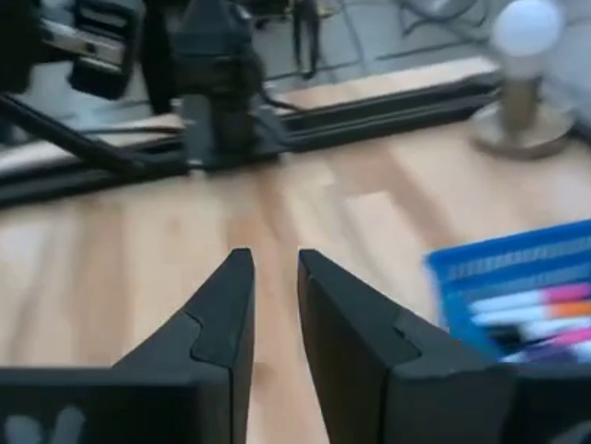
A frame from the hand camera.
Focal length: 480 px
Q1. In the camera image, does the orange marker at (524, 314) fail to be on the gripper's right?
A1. no

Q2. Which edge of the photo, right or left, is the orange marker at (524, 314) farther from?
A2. left

